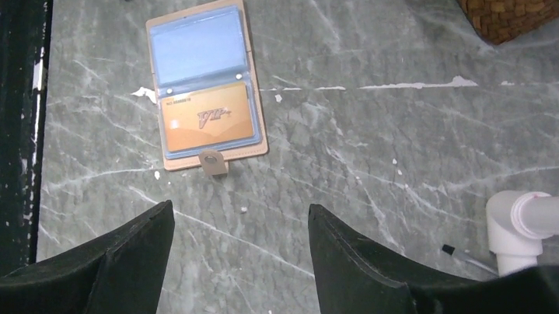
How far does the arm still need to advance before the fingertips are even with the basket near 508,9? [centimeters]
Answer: 18 centimeters
